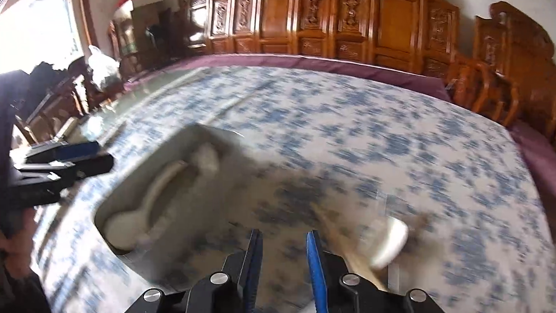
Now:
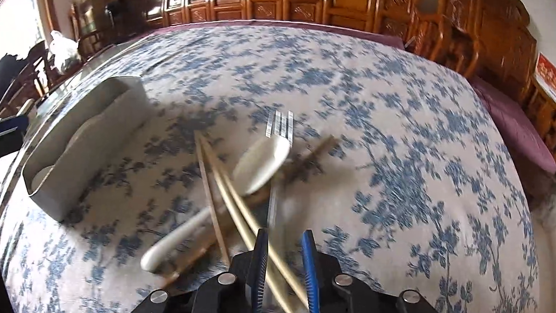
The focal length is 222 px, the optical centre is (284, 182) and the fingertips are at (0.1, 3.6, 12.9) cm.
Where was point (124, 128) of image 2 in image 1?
[225, 189]
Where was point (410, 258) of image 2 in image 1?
[476, 306]
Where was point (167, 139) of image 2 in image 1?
[281, 208]
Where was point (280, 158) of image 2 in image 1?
[398, 238]
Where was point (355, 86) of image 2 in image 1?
[430, 155]
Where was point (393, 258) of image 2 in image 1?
[466, 307]
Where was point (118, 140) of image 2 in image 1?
[219, 200]
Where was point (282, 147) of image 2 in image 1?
[398, 229]
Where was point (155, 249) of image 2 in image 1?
out of view
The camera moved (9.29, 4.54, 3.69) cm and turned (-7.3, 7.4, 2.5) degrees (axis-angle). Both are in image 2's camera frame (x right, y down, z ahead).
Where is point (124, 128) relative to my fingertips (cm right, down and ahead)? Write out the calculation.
In image 1: (225, 189)
Lens distortion: too large to triangulate
Estimated depth ≈ 21.6 cm
Right of the camera ≈ -19.8 cm
Down from the camera ≈ -6.6 cm
Offset = (right, down, depth) - fingertips = (-19.8, -6.6, 21.6) - (0.1, 3.6, 12.9) = (-19.9, -10.2, 8.7) cm
Is that point where the fingertips would close? no
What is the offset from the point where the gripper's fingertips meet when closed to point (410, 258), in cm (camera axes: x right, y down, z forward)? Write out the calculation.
In image 1: (476, 306)
Lens distortion: too large to triangulate
Estimated depth ≈ 14.4 cm
Right of the camera ≈ 9.7 cm
Down from the camera ≈ 5.8 cm
Offset = (right, down, depth) - fingertips = (9.7, 5.8, 14.4) - (0.1, 3.6, 12.9) = (9.6, 2.2, 1.5) cm
Is that point where the fingertips would close? no
